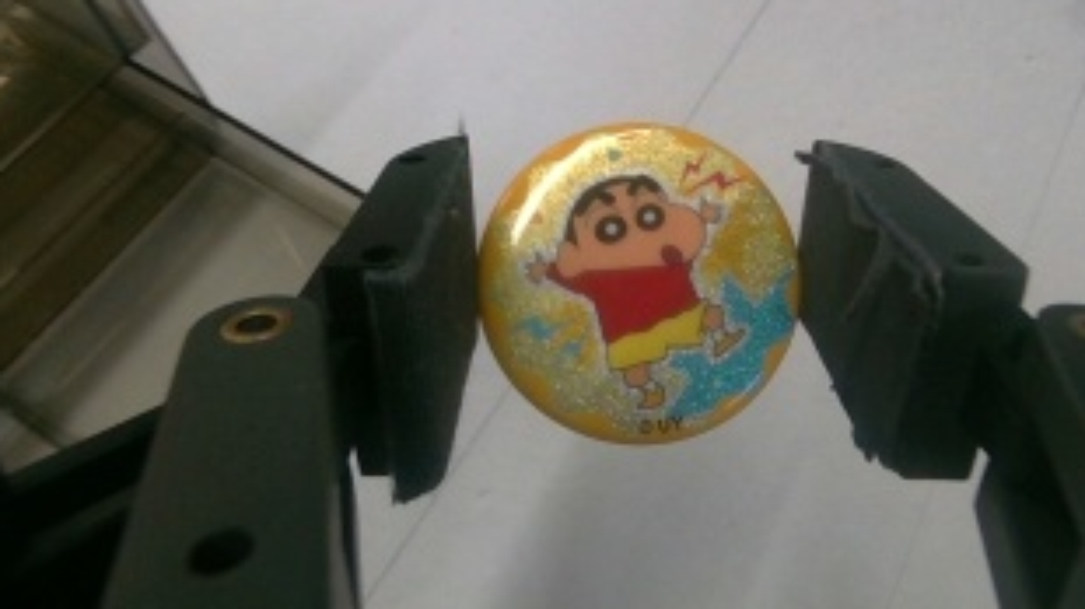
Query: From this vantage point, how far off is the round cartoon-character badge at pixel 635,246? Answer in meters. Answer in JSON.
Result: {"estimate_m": 0.096}
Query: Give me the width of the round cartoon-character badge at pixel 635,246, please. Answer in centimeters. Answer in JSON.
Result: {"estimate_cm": 4.1}
